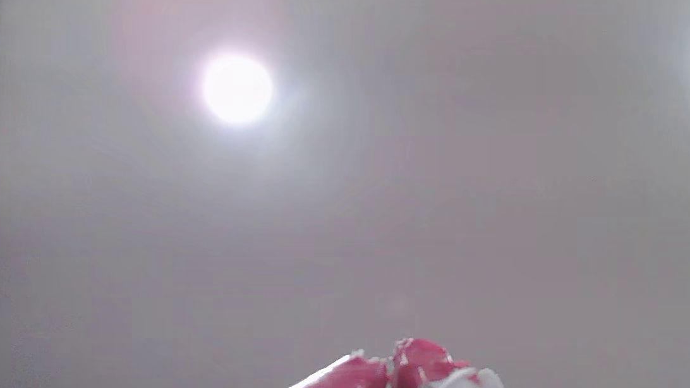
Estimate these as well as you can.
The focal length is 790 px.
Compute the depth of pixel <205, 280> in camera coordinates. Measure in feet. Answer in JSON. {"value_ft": 6.4}
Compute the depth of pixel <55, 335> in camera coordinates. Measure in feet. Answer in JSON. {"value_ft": 6.4}
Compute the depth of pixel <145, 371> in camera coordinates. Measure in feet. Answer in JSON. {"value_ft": 6.3}
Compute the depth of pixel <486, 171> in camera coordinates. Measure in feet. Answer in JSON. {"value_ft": 6.3}
